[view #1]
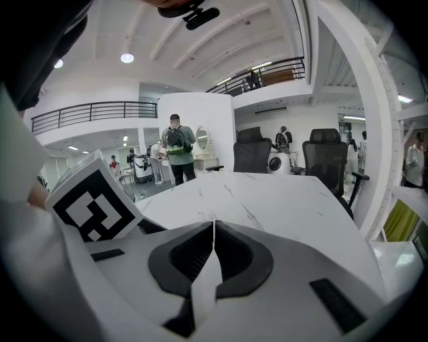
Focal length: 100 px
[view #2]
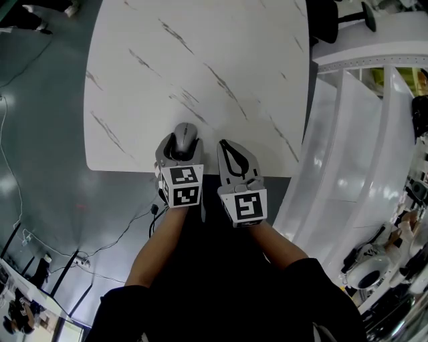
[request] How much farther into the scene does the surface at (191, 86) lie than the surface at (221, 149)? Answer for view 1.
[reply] 2.86 m
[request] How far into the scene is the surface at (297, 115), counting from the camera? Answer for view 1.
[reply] 2.64 m
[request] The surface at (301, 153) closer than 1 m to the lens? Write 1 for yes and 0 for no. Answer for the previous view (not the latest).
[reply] 0
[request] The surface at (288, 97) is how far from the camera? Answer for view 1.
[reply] 2.00 m
